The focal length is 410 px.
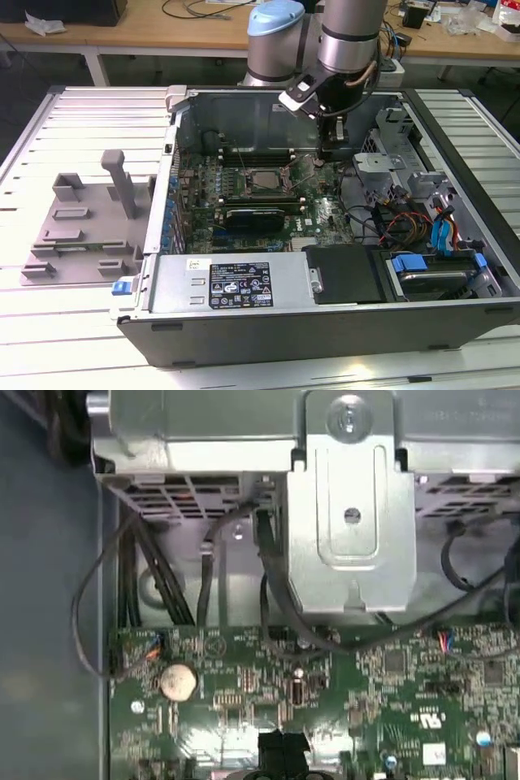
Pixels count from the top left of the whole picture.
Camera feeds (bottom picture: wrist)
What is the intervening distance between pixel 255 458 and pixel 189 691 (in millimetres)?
133

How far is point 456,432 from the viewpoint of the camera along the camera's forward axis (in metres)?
0.16

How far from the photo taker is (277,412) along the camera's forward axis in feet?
0.51

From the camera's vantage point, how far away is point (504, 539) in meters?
0.26

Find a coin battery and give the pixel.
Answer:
(178,682)

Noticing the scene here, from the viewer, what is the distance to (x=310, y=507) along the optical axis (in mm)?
154

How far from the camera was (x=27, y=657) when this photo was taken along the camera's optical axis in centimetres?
15.3

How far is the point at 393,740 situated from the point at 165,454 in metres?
0.20

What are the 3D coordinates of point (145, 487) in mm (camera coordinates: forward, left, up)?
(176, 49, 42)

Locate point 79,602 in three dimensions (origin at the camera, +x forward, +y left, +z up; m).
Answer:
(0.200, 0.089, -0.009)

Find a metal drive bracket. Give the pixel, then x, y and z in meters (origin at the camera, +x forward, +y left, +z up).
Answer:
[352,496], at (0.155, -0.035, 0.033)

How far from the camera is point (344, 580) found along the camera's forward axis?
0.502 feet

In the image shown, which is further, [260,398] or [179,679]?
[179,679]

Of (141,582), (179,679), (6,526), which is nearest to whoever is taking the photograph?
(6,526)

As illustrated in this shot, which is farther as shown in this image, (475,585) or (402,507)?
(475,585)

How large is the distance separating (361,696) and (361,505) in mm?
125

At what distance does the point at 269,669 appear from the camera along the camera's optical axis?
0.23 metres

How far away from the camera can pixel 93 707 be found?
0.21 metres

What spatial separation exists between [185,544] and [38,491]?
100 mm
